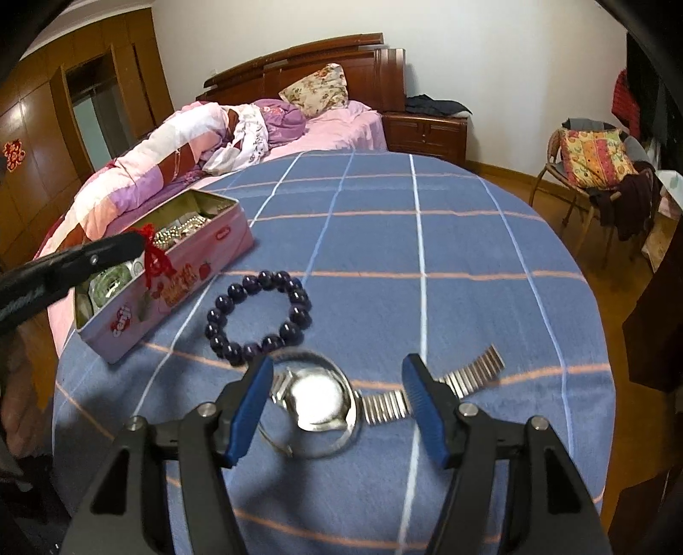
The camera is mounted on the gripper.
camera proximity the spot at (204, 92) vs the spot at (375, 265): The spot at (375, 265)
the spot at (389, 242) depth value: 8.7 inches
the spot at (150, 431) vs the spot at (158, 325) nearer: The spot at (150, 431)
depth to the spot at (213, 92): 68.3 inches
